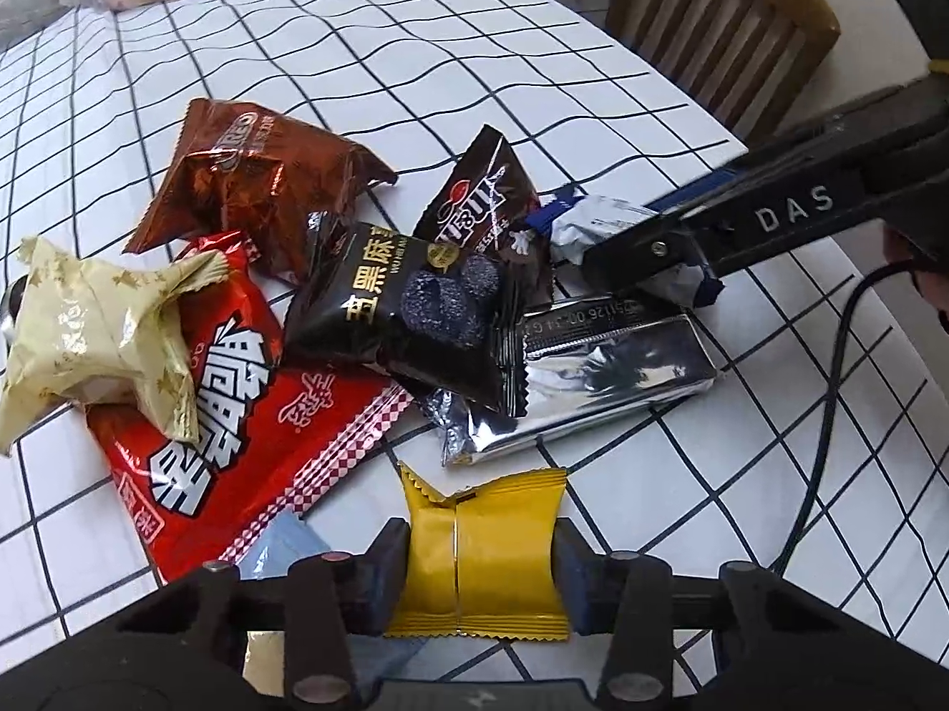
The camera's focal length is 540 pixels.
If you spun the picture half a turn, which of the black packet at <431, 315> or the brown packet at <252, 169> would sit higher in the frame? -> the black packet
Scanning the image from right to left, is the brown packet at <252, 169> passed before the black packet at <431, 315>? -> no
Suppose the silver packet at <602, 357> gets packed so it sits right over the brown packet at <252, 169>. In the photo, does the silver packet at <602, 357> move left or right? -> left
If the black packet at <431, 315> and the red packet at <284, 434> were packed in a box in reverse order from how the photo shows them, which side would the red packet at <284, 434> be on, left or right? -> right
To pan the camera from the red packet at <284, 434> toward the silver packet at <602, 357>, which way should it not turn, right or left? -> left
